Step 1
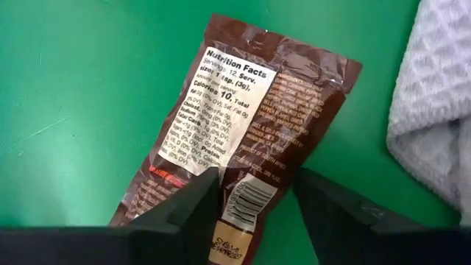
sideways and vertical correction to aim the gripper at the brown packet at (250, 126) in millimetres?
left by 5 millimetres, up by 26 millimetres
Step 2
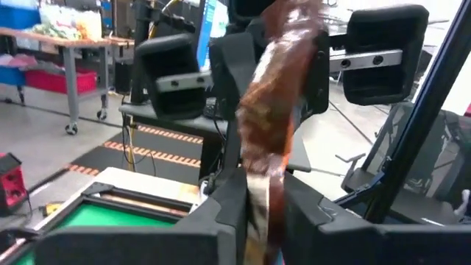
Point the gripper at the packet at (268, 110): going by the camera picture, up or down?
up
